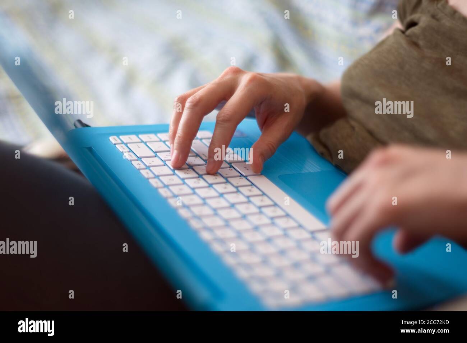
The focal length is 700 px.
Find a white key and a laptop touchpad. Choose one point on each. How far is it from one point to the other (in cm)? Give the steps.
White key: pixel (288, 208), depth ~ 54.4 cm
Laptop touchpad: pixel (314, 187), depth ~ 59.4 cm
Offset in the image plane ~ 3.0 cm
Depth offset = 59.4 - 54.4 = 5.0 cm
Straight-line distance = sqrt(offset in the image plane**2 + depth offset**2) = sqrt(3.0**2 + 5.0**2) = 5.8 cm
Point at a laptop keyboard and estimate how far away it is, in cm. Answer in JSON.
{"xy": [247, 224], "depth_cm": 51.8}
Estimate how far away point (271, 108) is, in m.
0.662
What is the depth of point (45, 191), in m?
0.730
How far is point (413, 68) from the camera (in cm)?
64.8
